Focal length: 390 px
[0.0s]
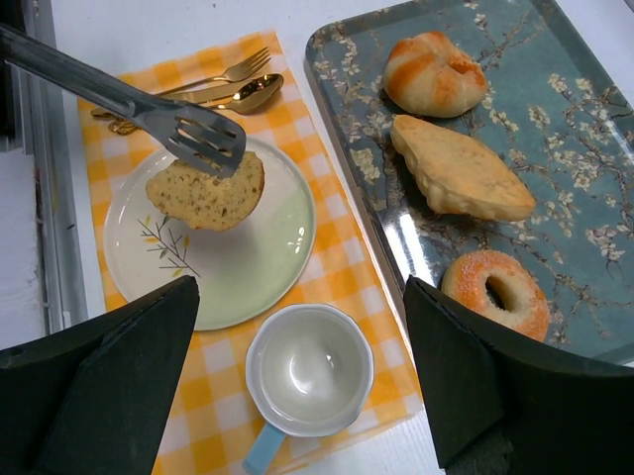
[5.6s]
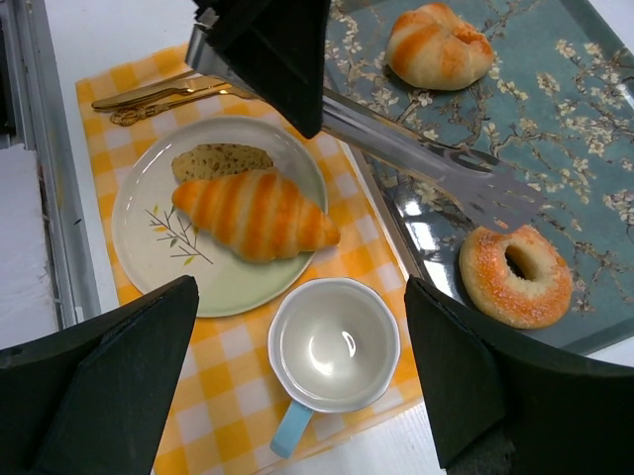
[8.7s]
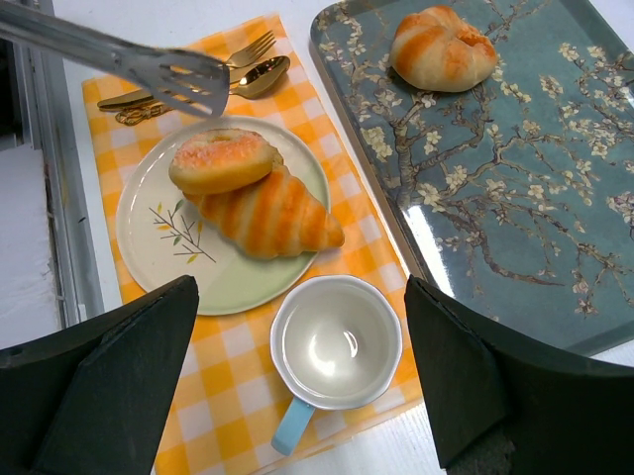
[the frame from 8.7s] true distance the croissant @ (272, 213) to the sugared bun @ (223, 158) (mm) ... 59
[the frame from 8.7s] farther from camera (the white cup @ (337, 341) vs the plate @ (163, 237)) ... plate
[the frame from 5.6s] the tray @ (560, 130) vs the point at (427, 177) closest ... point at (427, 177)
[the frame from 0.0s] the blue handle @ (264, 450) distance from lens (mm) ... 245
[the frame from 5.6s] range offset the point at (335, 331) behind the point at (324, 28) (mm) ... 60
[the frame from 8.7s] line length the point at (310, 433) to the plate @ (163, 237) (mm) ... 226
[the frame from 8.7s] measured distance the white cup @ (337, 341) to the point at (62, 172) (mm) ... 368
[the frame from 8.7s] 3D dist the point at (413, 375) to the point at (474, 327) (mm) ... 248
